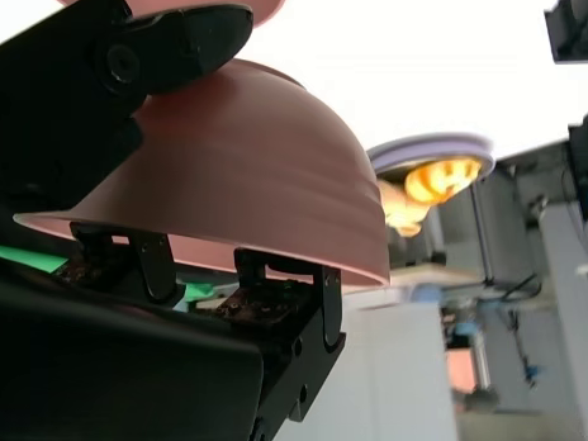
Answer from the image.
Question: What distance separates point (350, 316) from the camera?
Answer: ~7.0 feet

Question: What's the depth to point (392, 365)?
Answer: ~6.6 feet

Question: Camera distance of point (363, 309)?
Answer: ~6.9 feet

Question: Estimate the camera's range to point (430, 351).
Answer: ~6.4 feet

Question: Is point (265, 41) further back in the scene than point (422, 98)? Reply YES or NO.
Answer: NO

